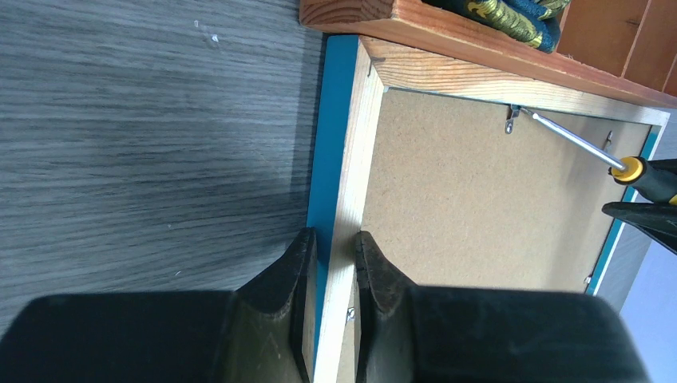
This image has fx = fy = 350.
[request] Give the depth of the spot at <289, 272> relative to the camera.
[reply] 93 millimeters
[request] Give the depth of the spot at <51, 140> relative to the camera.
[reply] 91 millimeters
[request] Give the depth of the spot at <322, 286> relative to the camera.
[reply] 145 millimeters
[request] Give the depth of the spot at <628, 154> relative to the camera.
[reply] 355 millimeters
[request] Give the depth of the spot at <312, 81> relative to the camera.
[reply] 130 millimeters
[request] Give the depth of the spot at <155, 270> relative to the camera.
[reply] 118 millimeters
